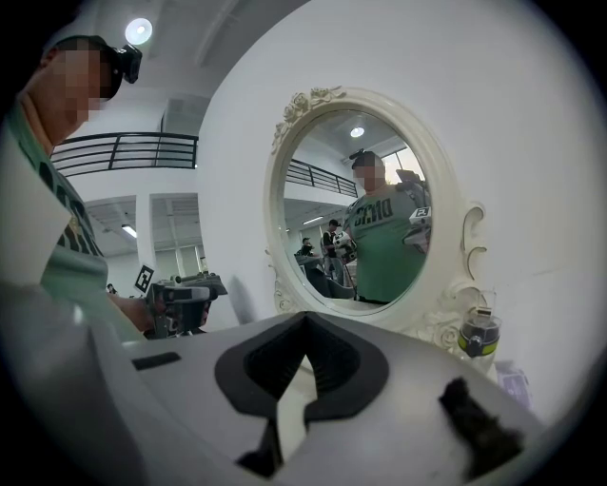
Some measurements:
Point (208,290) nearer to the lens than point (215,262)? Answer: yes
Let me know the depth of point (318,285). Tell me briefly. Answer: Point (318,285) lies at roughly 446 mm from the camera.
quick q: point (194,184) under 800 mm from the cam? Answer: no
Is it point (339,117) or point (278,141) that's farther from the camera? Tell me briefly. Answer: Comparing point (278,141) and point (339,117), the more distant object is point (278,141).
